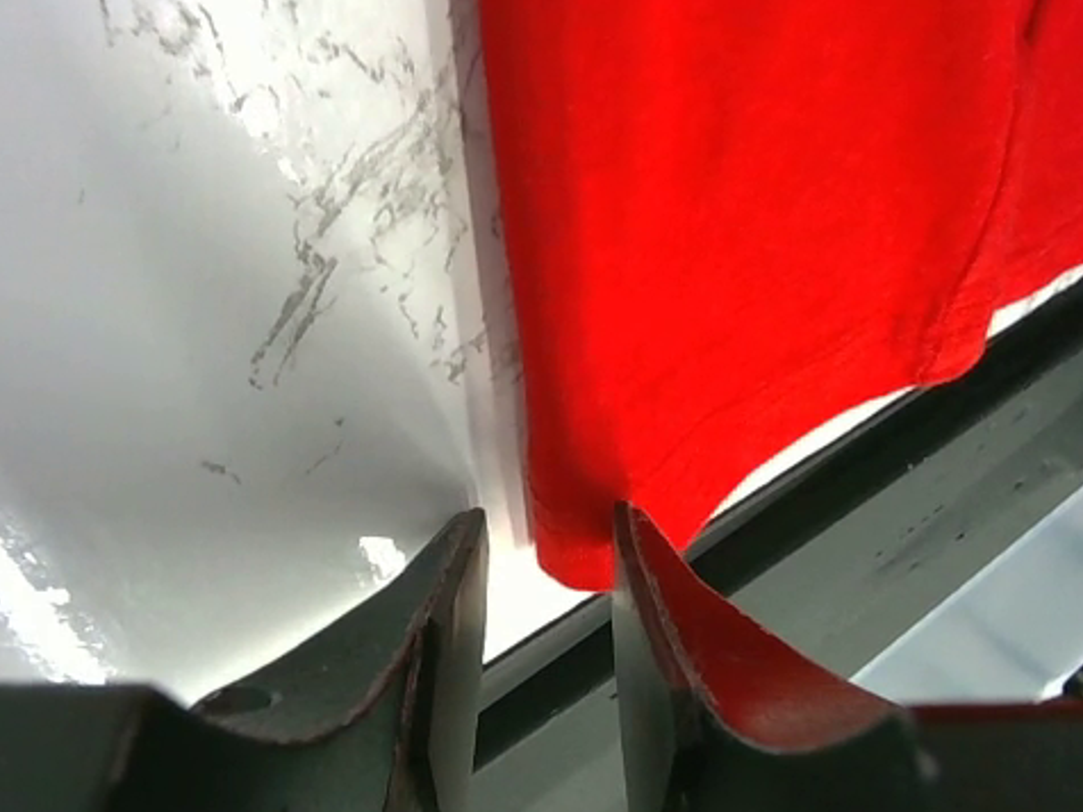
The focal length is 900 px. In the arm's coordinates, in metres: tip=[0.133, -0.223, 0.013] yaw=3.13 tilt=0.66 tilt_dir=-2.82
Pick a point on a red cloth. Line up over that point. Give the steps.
Red cloth: pixel (822, 108)
Where the gripper would land: (537, 516)
Error right in the image ≈ 0.057 m
Error up in the image ≈ 0.058 m
Image right, in the arm's axes = (cos(yaw), sin(yaw)) = (cos(3.13), sin(3.13)) = (-1.000, 0.012)
Image up, in the arm's axes = (-sin(yaw), cos(yaw)) = (-0.012, -1.000)
Move = error right * image right + error up * image up = 0.057 * (-1.000, 0.012) + 0.058 * (-0.012, -1.000) = (-0.058, -0.057) m
Goal = tip + move = (0.133, -0.223) + (-0.058, -0.057) = (0.075, -0.280) m
Distance to move = sqrt((-0.058)^2 + (-0.057)^2) = 0.081 m
Lined up to begin with (within 0.02 m)? 0.081 >= 0.02, so no
